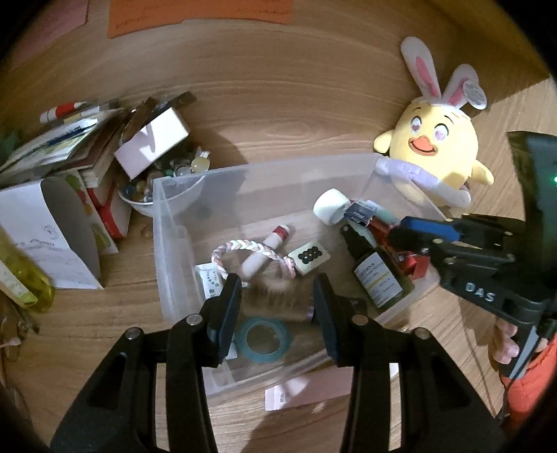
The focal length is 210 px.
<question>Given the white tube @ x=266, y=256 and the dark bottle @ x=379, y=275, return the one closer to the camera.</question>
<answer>the dark bottle</answer>
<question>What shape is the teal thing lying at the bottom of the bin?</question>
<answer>It's a round ring with an open middle.</answer>
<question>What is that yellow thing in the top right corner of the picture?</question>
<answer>It's a plush chick toy wearing bunny ears.</answer>
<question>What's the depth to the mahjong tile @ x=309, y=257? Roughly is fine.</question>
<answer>0.19 metres</answer>
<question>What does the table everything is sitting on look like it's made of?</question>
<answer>It looks like it's made of light-coloured wood.</answer>
